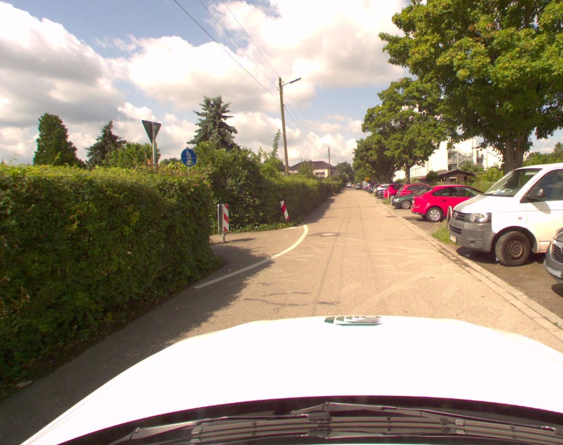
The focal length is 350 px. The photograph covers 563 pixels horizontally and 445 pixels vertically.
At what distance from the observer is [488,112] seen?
8182mm

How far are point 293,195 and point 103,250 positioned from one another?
36.4 feet

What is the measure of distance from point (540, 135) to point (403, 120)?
17824 mm

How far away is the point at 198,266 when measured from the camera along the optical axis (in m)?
6.50

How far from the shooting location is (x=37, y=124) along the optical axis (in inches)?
2048

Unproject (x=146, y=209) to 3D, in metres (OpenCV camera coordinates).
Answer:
(-1.63, -0.19, 4.79)

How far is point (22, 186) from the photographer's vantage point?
3.42 meters

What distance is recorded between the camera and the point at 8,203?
10.6 feet

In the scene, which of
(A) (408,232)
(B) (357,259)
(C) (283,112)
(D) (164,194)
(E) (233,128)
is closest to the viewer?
(D) (164,194)

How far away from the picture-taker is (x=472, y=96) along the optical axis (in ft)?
24.7

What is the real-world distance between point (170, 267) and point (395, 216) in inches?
492

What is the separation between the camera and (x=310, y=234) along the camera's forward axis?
10.9 metres

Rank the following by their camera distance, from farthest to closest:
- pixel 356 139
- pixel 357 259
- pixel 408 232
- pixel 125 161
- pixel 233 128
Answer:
pixel 233 128, pixel 356 139, pixel 125 161, pixel 408 232, pixel 357 259

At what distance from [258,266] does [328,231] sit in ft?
15.9

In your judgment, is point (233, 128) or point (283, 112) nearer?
point (283, 112)

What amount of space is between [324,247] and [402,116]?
56.9 feet

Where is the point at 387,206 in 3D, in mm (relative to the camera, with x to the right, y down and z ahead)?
(7117, -971, 22142)

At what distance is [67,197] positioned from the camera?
376cm

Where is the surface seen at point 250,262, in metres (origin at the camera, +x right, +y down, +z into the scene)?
(-0.53, 0.78, 7.35)

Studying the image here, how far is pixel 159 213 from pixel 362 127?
76.3 ft

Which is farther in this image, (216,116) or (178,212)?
(216,116)

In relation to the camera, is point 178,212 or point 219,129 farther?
point 219,129

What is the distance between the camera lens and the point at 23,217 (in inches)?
130
